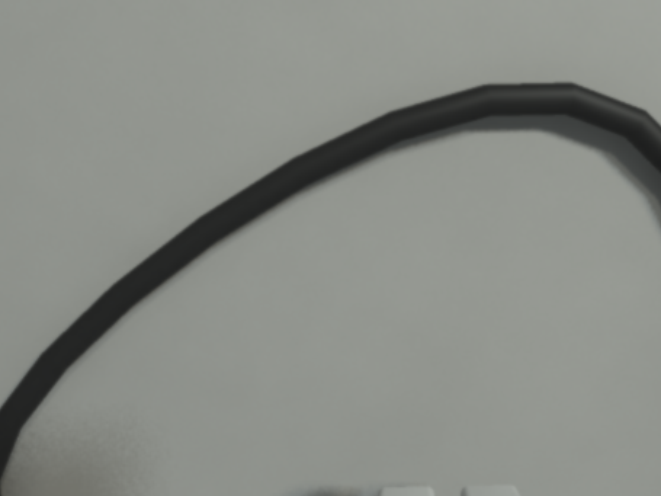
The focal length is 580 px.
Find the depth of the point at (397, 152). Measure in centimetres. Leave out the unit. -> 10
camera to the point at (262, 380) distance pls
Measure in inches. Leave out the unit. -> 5
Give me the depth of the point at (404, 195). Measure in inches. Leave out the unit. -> 4
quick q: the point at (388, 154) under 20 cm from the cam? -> yes
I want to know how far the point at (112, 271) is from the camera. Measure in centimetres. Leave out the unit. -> 11
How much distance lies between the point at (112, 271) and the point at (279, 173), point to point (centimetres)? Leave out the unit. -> 4
